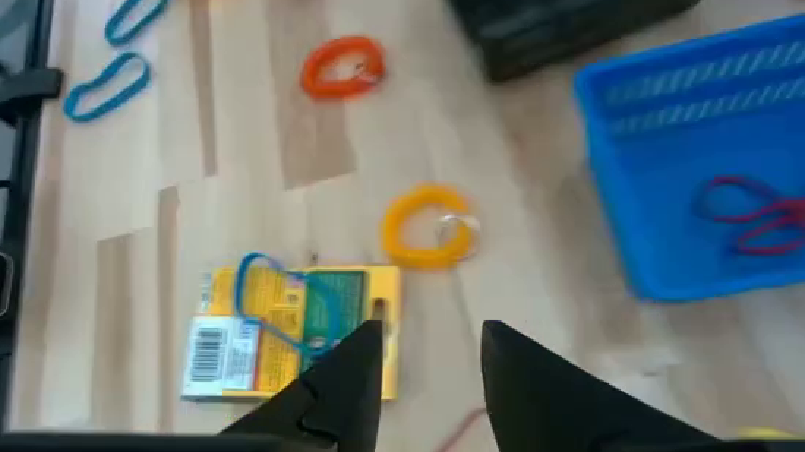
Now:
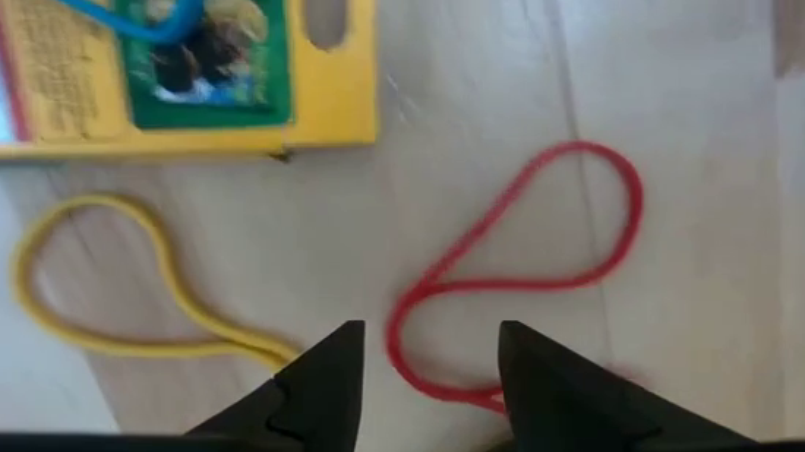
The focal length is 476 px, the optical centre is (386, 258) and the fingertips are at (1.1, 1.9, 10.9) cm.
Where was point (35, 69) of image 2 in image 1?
[267, 363]
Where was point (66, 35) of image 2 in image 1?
[282, 352]
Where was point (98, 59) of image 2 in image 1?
[290, 360]
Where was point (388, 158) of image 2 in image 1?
[401, 408]
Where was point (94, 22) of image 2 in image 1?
[293, 348]
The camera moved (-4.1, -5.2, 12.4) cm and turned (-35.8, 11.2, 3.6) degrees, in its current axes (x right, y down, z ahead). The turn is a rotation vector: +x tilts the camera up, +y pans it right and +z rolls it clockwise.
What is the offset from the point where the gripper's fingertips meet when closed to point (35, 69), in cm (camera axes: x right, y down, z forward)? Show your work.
Match in image 1: (267, 363)
Lens distortion: small
Corrected for the turn = (267, 363) rotated by (35.8, -11.2, -3.6) degrees = (146, 60)
Parallax in x = 146 - 35 = 111 px
Pixels from centre = 146 - 386 = -240 px
Depth = (focal length * move right - pixels from centre * move ahead) / parallax = (476 * (-4.1) - (-240) * 12.4) / 111 = (-1951.6 - (-2976)) / 111 = 1024.4 / 111 = 9.2 cm
Right of the camera = (x - centre x) * depth / focal length = (35 - 386) * 9.2 / 476 = -6.8 cm
Down from the camera = (y - centre y) * depth / focal length = (69 - 258) * 9.2 / 476 = -3.7 cm
Offset = (right, down, depth) - fingertips = (-6.8, -3.7, 9.2) - (1.1, 1.9, 10.9) = (-7.9, -5.6, -1.7) cm
If I closed now, would that point be between the fingertips? no
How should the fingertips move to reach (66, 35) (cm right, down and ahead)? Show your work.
Match in image 1: (282, 352)
Lens distortion: small
Corrected for the turn = (282, 352) rotated by (35.8, -11.2, -3.6) degrees = (160, 46)
Parallax in x = 160 - 66 = 94 px
Pixels from centre = 160 - 386 = -226 px
Depth = (focal length * move right - pixels from centre * move ahead) / parallax = (476 * (-4.1) - (-226) * 12.4) / 94 = (-1951.6 - (-2802.4)) / 94 = 850.8 / 94 = 9.1 cm
Right of the camera = (x - centre x) * depth / focal length = (66 - 386) * 9.1 / 476 = -6.1 cm
Down from the camera = (y - centre y) * depth / focal length = (35 - 258) * 9.1 / 476 = -4.3 cm
Offset = (right, down, depth) - fingertips = (-6.1, -4.3, 9.1) - (1.1, 1.9, 10.9) = (-7.2, -6.2, -1.8) cm
If I closed now, would that point be between the fingertips? no
